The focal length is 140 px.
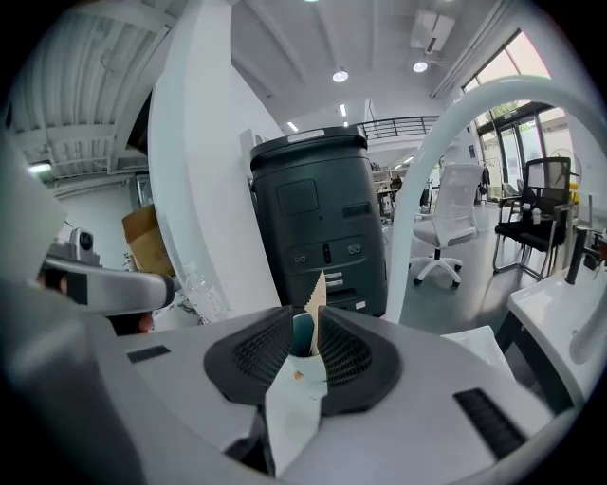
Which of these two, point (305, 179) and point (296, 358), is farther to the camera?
point (305, 179)

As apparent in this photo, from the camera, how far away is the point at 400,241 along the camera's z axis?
94 millimetres

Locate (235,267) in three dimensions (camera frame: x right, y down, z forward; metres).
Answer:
(-0.211, 0.088, 0.412)

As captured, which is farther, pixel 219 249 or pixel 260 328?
pixel 219 249

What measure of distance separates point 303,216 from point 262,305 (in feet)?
1.24

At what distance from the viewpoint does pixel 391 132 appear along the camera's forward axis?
3788mm

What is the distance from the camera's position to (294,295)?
0.65 meters

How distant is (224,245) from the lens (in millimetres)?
383

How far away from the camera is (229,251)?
0.40 meters

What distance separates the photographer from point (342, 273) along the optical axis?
597 mm

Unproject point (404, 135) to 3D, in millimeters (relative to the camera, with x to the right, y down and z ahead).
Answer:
(3430, -3534, 3695)

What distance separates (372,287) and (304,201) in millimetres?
496

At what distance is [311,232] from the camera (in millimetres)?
564

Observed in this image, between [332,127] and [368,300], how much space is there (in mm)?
749

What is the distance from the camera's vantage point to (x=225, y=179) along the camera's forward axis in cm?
39.9

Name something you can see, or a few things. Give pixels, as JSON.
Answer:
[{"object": "toothbrush", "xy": [319, 297]}]

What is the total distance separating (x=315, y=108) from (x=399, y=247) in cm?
639.2

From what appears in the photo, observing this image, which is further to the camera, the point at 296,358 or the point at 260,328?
the point at 296,358
